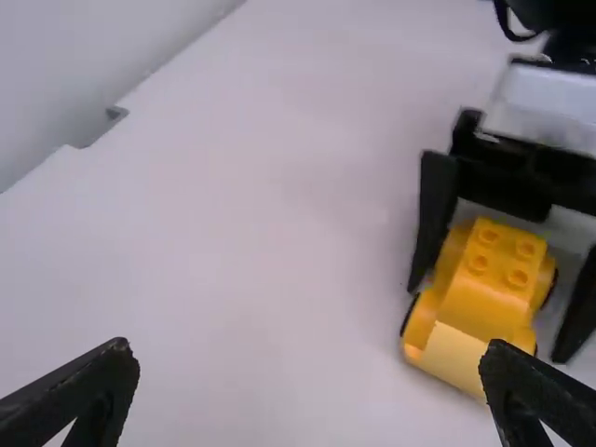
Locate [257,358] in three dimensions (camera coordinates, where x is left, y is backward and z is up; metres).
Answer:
(0.028, -0.212, -0.077)

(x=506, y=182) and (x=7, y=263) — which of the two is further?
(x=7, y=263)

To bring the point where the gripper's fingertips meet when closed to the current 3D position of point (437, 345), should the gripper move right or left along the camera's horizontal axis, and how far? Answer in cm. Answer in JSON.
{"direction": "right", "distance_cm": 6.3}

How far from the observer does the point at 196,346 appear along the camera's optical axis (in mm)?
221

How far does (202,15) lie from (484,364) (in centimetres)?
54.8

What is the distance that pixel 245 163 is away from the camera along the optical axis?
0.314 meters

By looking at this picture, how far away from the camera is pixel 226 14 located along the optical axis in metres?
0.526

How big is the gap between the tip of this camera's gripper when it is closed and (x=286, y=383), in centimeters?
11.9

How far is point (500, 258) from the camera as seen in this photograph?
16.9 centimetres

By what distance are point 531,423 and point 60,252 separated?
316 millimetres

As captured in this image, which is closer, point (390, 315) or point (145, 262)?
point (390, 315)

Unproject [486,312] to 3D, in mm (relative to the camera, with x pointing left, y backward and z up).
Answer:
(-81, -163, -39)

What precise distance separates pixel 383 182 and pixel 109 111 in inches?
12.50

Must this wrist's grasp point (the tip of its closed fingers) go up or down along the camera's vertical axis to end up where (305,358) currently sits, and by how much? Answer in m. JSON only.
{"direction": "down", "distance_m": 0.041}

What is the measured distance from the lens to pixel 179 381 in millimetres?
210

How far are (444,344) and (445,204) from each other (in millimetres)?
71

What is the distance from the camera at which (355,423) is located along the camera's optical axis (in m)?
0.185

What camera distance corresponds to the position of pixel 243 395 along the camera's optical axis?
0.200 metres

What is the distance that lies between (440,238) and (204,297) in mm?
152

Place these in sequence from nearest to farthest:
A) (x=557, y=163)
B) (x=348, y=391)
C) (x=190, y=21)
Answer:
(x=557, y=163) < (x=348, y=391) < (x=190, y=21)

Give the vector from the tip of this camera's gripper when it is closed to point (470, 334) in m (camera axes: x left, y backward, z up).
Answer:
(-0.076, -0.073, -0.016)

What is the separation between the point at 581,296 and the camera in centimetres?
17.3

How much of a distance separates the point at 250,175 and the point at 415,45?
244 millimetres

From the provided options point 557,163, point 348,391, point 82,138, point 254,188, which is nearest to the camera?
point 557,163

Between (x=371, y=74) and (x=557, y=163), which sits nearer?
(x=557, y=163)

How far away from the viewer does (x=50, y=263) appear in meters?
0.276

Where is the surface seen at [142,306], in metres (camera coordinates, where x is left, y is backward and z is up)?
(0.109, -0.243, -0.054)
